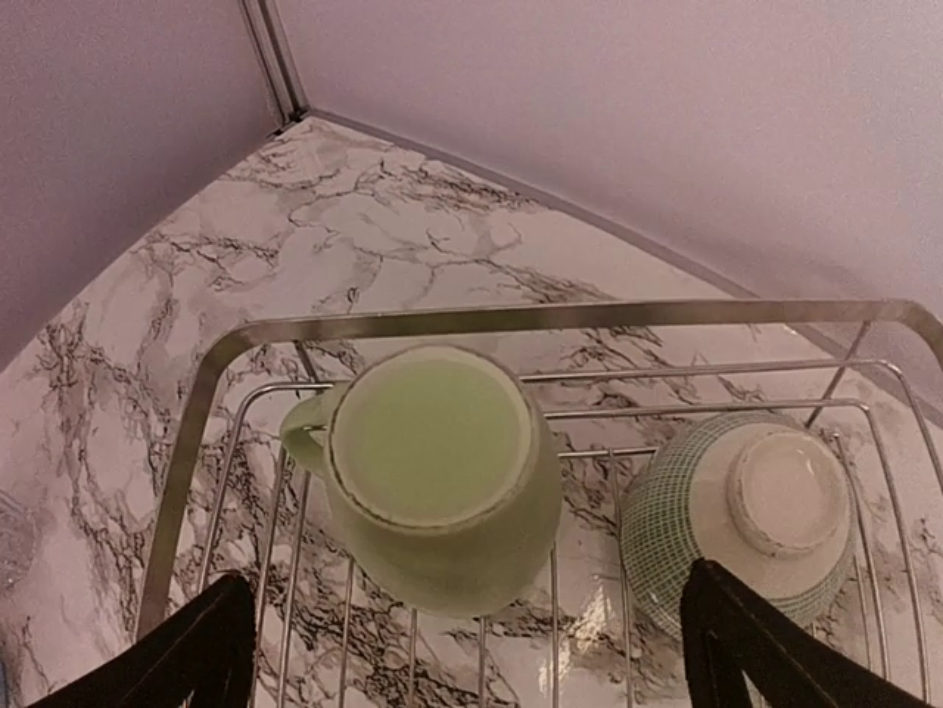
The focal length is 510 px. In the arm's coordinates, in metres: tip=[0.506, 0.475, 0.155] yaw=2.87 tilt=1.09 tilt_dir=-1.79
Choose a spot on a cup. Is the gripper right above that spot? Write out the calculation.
Cup: pixel (436, 463)
Where the gripper would land: (492, 646)
Gap right in the picture ~ -0.008 m
Gap up in the picture ~ 0.038 m
Picture right, in the arm's axes = (cos(yaw), sin(yaw)) = (cos(2.87), sin(2.87)) = (-0.963, 0.268)
Picture up, in the arm's axes = (-sin(yaw), cos(yaw)) = (-0.268, -0.963)
Move = gap right * picture right + gap up * picture up = -0.008 * (-0.963, 0.268) + 0.038 * (-0.268, -0.963) = (-0.002, -0.039) m
Target = tip + move = (0.506, 0.475) + (-0.002, -0.039) = (0.504, 0.436) m
Length of the move = sqrt((-0.002)**2 + (-0.039)**2) = 0.039 m
Lined up (within 0.02 m)? 0.039 >= 0.02, so no
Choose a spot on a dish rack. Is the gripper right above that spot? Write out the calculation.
Dish rack: pixel (685, 313)
Where the gripper would land: (492, 646)
Gap right in the picture ~ 0.079 m
Gap up in the picture ~ 0.098 m
Picture right, in the arm's axes = (cos(yaw), sin(yaw)) = (cos(2.87), sin(2.87)) = (-0.963, 0.268)
Picture up, in the arm's axes = (-sin(yaw), cos(yaw)) = (-0.268, -0.963)
Move = gap right * picture right + gap up * picture up = 0.079 * (-0.963, 0.268) + 0.098 * (-0.268, -0.963) = (-0.102, -0.073) m
Target = tip + move = (0.506, 0.475) + (-0.102, -0.073) = (0.404, 0.402) m
Length of the move = sqrt((-0.102)**2 + (-0.073)**2) = 0.125 m
Lined up (within 0.02 m)? 0.125 >= 0.02, so no
